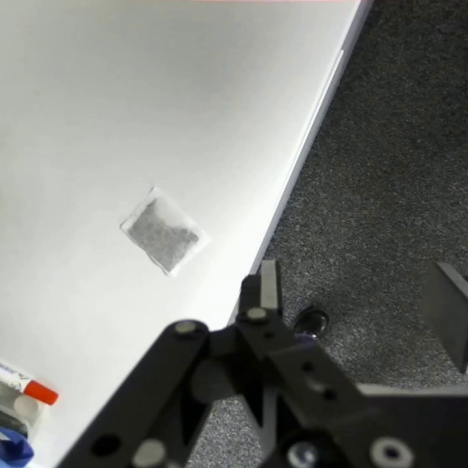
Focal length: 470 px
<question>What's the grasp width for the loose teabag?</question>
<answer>I'd put it at 7.7 cm.</answer>
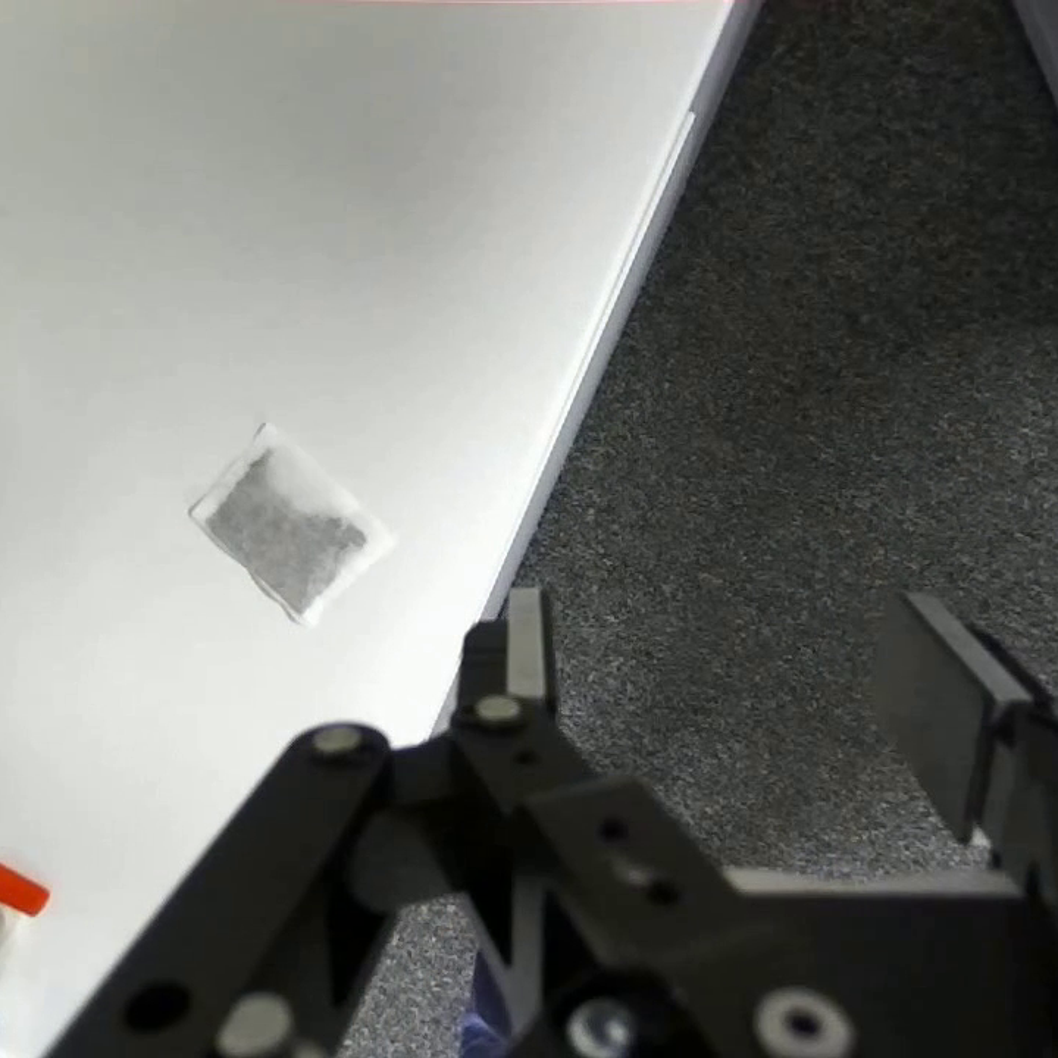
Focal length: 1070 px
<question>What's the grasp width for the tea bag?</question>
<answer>I'd put it at 7.7 cm.</answer>
